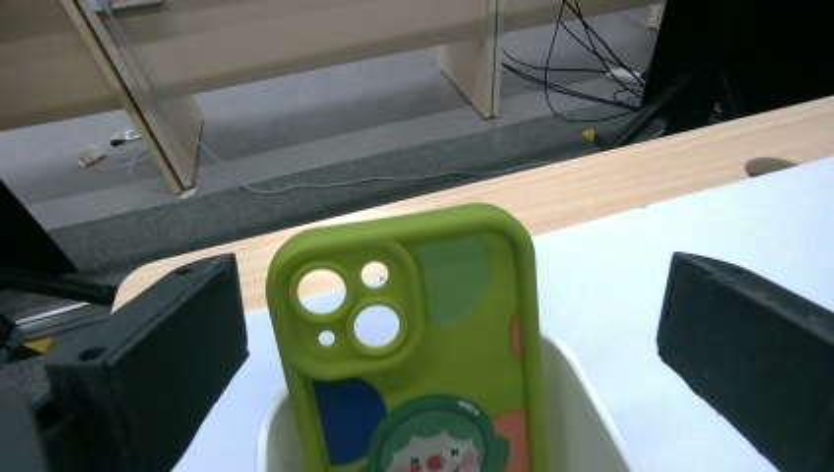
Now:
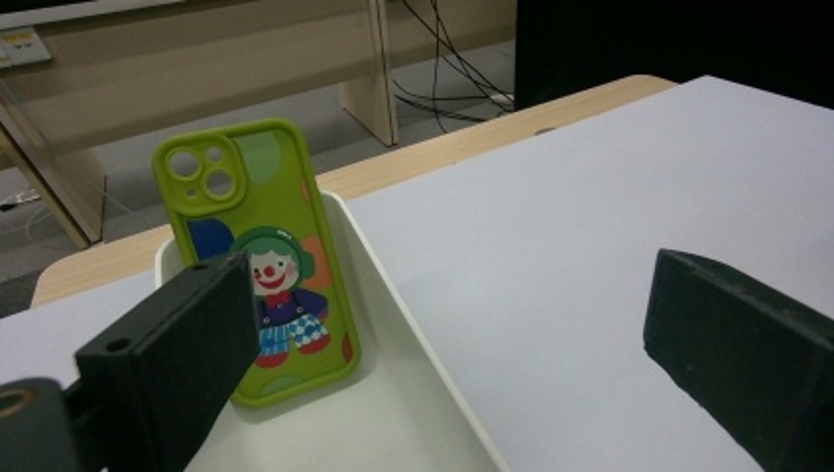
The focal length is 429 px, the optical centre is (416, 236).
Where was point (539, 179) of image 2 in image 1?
[784, 256]
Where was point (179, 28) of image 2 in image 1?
out of view
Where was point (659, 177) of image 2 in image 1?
out of view
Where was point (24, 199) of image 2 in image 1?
[131, 136]
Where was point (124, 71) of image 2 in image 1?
[228, 18]
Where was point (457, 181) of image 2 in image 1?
[651, 240]
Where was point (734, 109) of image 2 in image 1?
out of view
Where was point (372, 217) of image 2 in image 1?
hidden
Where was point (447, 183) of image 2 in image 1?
[637, 241]
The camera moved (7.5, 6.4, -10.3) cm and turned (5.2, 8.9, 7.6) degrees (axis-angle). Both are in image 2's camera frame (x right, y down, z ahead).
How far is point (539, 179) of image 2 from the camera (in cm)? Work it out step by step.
Match in image 1: (784, 256)
Lens distortion: small
Without the rotation = (784, 256) rotated by (-5.2, -8.9, -7.6) degrees = (684, 251)
Shift in x = 684 - 539 = 145 px
Pixels from centre = 684 - 416 = 268 px
Depth = (focal length * move right - pixels from centre * move ahead) / shift = (429 * 7.5 - 268 * (-10.3)) / 145 = (3217.5 - (-2760.4)) / 145 = 5977.9 / 145 = 41.2 cm
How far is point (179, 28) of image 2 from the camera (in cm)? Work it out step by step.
Match in image 1: out of view, so can't triangulate
Depth by eye ≈ 129.4 cm
